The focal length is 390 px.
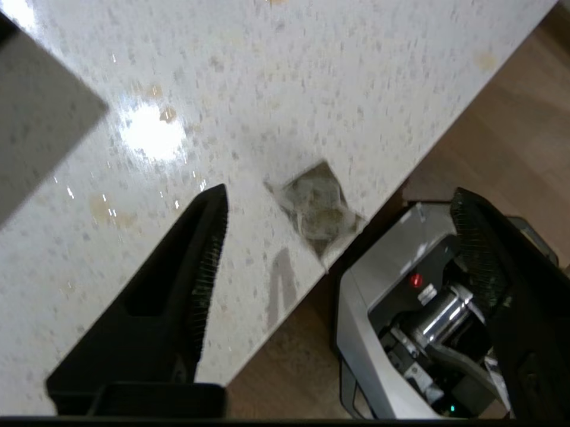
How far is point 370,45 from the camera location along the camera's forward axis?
0.692 feet

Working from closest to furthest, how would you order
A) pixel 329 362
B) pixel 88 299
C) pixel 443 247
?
pixel 88 299 → pixel 443 247 → pixel 329 362

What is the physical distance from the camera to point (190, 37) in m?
0.204

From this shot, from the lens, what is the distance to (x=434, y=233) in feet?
2.656

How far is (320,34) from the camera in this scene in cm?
20.9

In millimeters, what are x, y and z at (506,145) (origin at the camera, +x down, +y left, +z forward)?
(-197, -638, 1076)

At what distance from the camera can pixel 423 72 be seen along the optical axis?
212 mm

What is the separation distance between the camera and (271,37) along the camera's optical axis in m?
0.207

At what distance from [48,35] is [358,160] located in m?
0.168

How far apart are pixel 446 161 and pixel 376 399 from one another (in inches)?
25.67

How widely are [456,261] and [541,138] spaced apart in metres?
0.547

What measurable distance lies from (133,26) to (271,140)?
9.1cm

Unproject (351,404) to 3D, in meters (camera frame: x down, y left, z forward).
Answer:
(0.455, -0.157, 0.900)

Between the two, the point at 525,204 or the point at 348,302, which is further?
the point at 525,204

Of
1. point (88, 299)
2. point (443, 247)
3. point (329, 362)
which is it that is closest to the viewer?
point (88, 299)

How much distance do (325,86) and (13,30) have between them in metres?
0.156

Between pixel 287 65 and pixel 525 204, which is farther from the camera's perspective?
pixel 525 204

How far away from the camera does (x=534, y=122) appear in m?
1.086

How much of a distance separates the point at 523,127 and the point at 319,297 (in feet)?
2.525

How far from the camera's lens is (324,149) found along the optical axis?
0.206m

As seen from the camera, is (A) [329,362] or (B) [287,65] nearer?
(B) [287,65]

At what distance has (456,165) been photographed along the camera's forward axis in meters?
1.059

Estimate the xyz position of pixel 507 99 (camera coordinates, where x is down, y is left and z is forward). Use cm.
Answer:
(-33.0, -64.5, 107.9)
